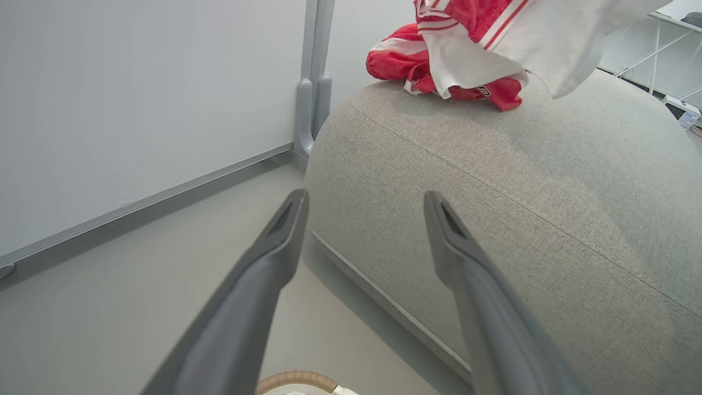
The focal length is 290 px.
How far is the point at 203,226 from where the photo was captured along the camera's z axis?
571 millimetres

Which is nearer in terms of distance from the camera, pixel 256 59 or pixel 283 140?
pixel 256 59

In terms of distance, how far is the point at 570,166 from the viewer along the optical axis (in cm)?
29.4

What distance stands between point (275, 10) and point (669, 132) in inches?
27.53

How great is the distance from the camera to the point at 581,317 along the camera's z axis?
249mm

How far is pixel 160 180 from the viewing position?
503 mm

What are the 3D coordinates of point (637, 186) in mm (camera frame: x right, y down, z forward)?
(306, -11, 285)

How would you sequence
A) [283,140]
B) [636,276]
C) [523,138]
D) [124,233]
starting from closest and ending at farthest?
[636,276], [523,138], [124,233], [283,140]

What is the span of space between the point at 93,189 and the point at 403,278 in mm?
473

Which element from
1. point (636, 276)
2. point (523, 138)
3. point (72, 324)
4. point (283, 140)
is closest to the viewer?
point (636, 276)

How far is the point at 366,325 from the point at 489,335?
469 millimetres

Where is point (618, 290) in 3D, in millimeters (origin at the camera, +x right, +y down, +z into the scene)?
(231, 81, 236)

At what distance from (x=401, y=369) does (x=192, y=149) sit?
51.4cm

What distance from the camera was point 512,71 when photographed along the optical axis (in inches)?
11.77

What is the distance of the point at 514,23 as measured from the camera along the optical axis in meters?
0.26

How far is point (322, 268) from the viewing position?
55.4cm

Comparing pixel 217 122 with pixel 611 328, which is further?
pixel 217 122

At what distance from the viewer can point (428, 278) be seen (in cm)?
33.5

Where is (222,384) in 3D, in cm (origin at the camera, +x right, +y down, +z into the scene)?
(-2.4, 3.4, 5.3)

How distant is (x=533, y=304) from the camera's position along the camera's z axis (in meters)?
0.27

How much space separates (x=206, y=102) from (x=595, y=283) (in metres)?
0.57

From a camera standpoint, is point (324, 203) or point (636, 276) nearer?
point (636, 276)

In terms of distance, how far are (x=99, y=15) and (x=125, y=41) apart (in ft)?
0.12
